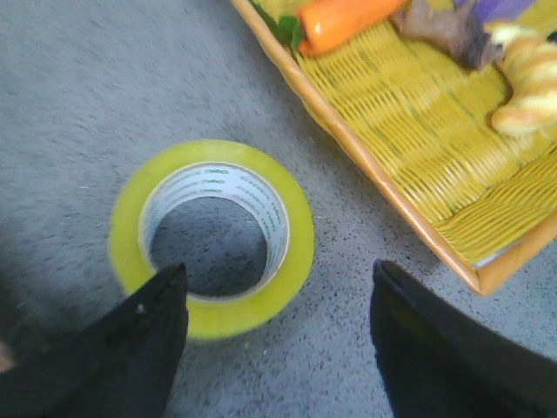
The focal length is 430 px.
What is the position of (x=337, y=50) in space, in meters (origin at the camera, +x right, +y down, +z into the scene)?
(0.046, -0.112, 0.342)

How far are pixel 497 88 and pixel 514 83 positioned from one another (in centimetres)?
1.4

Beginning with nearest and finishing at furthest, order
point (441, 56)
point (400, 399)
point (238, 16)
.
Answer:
point (400, 399) < point (238, 16) < point (441, 56)

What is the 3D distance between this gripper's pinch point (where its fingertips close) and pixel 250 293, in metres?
0.10

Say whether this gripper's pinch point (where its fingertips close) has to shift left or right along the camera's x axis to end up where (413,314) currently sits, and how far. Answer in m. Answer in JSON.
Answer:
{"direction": "right", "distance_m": 0.027}

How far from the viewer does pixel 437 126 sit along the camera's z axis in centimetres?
34.2

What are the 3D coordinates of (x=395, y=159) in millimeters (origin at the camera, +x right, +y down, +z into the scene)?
(86, -23, 318)

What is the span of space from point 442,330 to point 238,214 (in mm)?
213

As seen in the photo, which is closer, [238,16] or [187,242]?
[187,242]

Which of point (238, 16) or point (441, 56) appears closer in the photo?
point (238, 16)

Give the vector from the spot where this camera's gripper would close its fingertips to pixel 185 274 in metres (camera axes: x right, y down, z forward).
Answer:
(-0.022, -0.013, -0.012)

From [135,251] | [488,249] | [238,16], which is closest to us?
[135,251]

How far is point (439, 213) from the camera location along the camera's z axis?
1.019ft

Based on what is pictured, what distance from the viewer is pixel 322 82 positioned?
1.072 feet

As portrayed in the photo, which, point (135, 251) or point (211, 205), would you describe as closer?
point (135, 251)

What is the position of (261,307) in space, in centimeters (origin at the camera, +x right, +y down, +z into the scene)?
(-0.9, 5.8, 21.5)

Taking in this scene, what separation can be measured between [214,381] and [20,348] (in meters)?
0.10

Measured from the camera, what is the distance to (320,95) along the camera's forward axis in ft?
0.88

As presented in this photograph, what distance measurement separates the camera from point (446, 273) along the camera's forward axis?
0.30 meters

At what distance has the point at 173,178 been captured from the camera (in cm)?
23.9

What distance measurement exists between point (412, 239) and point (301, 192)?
0.337 feet

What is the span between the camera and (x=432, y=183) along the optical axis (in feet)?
1.05

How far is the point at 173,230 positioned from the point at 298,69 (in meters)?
0.13

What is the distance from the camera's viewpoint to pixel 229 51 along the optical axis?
1.077 feet

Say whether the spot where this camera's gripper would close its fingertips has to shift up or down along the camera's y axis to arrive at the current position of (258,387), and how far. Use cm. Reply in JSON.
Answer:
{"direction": "down", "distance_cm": 7.8}

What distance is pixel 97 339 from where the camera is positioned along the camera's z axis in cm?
7.4

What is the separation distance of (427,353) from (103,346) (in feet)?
0.19
